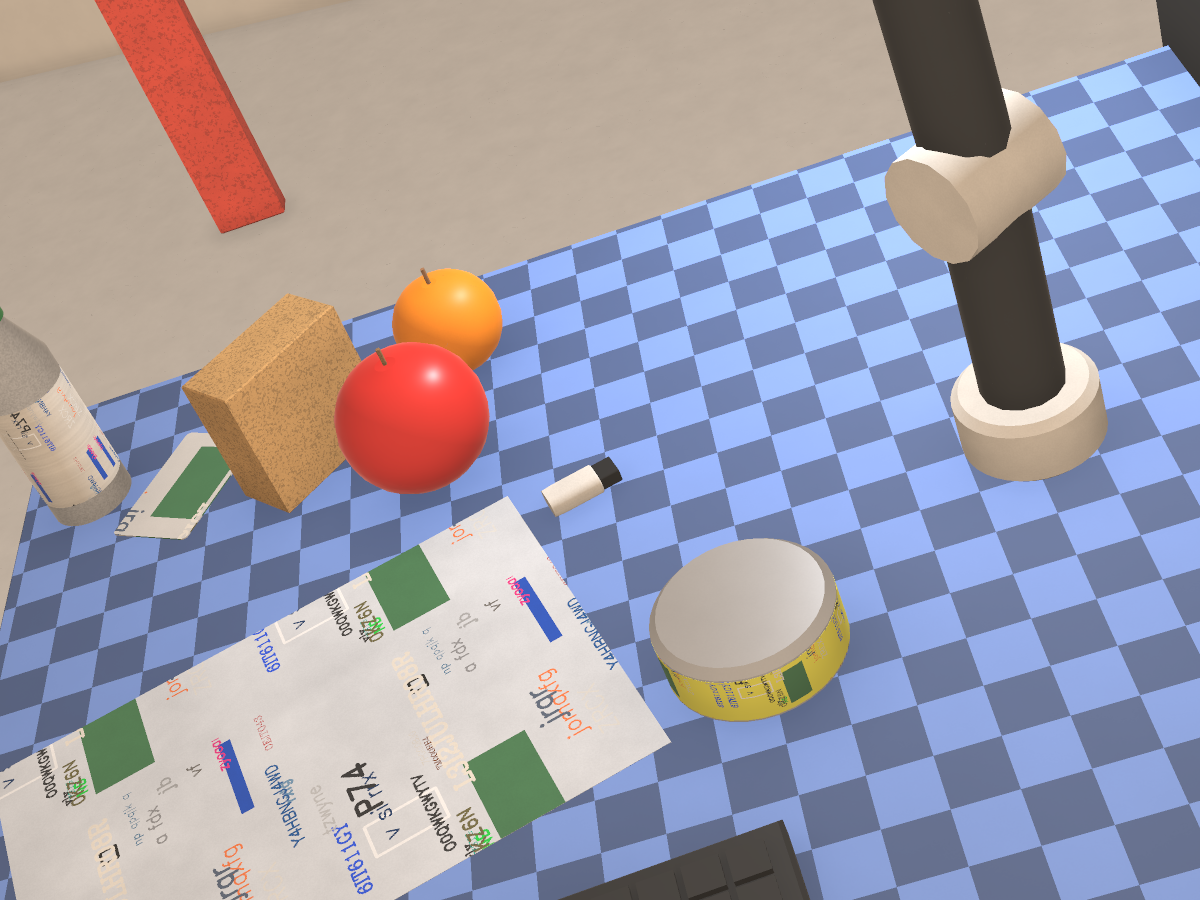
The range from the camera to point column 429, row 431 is 95.7 centimeters.
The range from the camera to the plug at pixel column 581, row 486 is 95.2 centimeters.
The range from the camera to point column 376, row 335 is 113.9 centimeters.
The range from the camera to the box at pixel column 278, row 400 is 100.7 centimeters.
